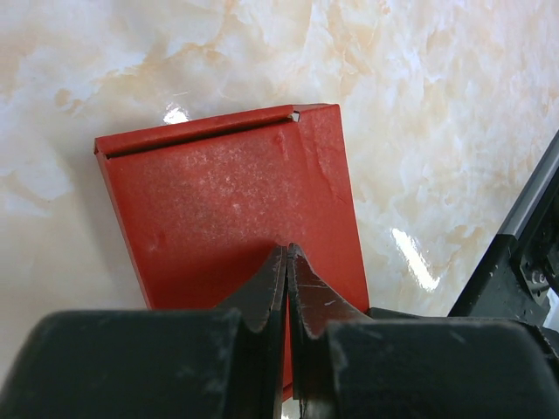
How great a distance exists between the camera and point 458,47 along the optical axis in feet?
0.845

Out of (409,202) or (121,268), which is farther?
(409,202)

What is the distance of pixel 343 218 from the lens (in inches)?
6.54

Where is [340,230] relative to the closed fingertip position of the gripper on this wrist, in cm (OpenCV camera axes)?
(2.6, -0.9, 1.6)

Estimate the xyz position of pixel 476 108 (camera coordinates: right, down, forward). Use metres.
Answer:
(0.156, -0.082, 0.275)

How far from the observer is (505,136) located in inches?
11.90

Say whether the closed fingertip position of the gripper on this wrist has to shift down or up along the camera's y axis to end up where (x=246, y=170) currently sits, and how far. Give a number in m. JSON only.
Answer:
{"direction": "up", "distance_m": 0.035}

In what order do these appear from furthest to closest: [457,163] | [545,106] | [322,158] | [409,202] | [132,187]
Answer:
[545,106]
[457,163]
[409,202]
[322,158]
[132,187]

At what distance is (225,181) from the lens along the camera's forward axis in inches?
5.18

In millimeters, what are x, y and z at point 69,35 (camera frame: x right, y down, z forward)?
(-80, -65, 126)

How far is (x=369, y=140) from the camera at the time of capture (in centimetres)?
21.2

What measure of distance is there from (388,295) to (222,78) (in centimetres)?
17.0

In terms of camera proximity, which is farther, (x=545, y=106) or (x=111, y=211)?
(x=545, y=106)

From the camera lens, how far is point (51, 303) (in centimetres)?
12.8

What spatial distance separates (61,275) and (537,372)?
0.146m

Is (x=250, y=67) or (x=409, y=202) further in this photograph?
(x=409, y=202)

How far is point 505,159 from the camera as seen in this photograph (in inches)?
12.00

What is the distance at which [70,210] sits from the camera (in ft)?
0.424

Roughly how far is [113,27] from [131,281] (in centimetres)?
10.3

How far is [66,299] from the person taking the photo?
130 millimetres

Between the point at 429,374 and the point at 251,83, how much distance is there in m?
0.160

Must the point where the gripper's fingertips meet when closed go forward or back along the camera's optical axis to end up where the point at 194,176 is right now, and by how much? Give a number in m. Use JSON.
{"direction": "back", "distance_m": 0.024}

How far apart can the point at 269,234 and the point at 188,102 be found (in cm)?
6.9

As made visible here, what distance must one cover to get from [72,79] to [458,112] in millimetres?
255

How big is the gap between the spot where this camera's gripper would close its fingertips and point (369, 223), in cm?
8.6

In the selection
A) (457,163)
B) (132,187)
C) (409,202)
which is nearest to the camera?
(132,187)

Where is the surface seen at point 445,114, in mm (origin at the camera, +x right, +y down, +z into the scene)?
(121, -71, 253)
